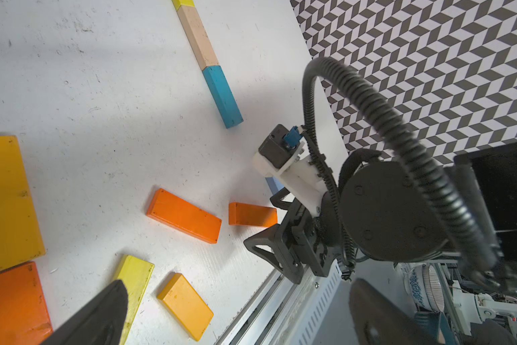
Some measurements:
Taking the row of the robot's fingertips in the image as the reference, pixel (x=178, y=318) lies below it.
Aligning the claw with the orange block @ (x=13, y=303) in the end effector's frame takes 15.2 centimeters to the left and 7.1 centimeters down.
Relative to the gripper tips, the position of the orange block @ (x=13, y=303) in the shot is lower.
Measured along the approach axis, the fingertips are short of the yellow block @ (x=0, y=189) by 7.5 centimeters.
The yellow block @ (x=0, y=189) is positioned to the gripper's left.
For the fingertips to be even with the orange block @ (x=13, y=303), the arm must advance 3.6 centimeters.
